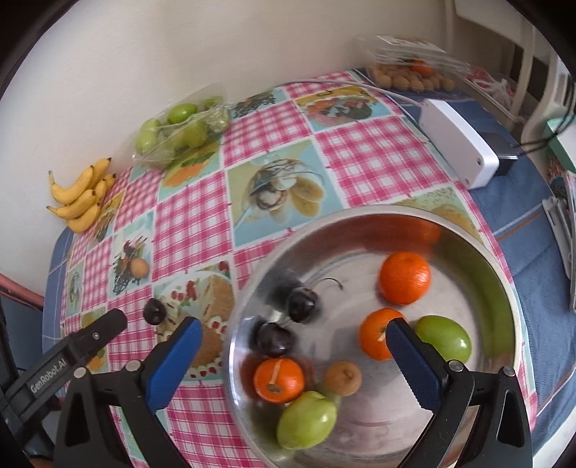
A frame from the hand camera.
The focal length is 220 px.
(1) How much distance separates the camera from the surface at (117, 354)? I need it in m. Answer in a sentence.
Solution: The distance from the camera to the surface at (117, 354) is 0.21 metres.
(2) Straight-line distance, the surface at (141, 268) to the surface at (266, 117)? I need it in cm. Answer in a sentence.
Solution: The surface at (141, 268) and the surface at (266, 117) are 29 centimetres apart.
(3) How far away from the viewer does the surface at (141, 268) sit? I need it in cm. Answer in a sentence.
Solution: The surface at (141, 268) is at a depth of 23 centimetres.
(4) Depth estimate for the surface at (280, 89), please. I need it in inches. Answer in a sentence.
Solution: Seen from the camera, the surface at (280, 89) lies at a depth of 13 inches.
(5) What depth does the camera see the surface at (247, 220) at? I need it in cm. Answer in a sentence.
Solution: The surface at (247, 220) has a depth from the camera of 23 centimetres.
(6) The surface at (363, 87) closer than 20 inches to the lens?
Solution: yes
